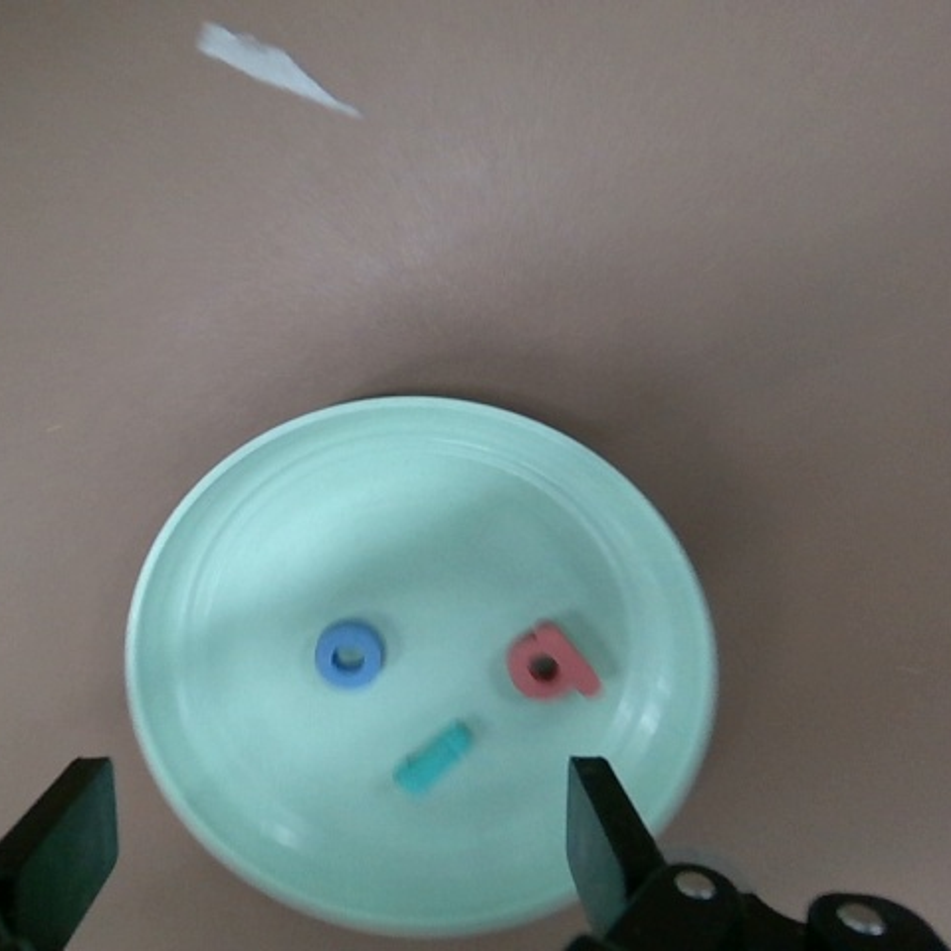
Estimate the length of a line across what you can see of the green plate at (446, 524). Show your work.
Physical size ≈ 19.5 cm
Edge pixels: (127, 666), (714, 666)
Apparent size = 714 - 127 = 587 px
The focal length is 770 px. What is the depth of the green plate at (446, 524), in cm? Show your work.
Depth = focal length × physical size / apparent size = 770 × 19.5 / 587 = 25.6 cm
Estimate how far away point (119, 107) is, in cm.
24.2
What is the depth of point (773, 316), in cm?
24.6
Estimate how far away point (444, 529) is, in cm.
26.2
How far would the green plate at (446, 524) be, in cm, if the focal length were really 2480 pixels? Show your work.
Depth = focal length × physical size / apparent size = 2480 × 19.5 / 587 = 82.4 cm
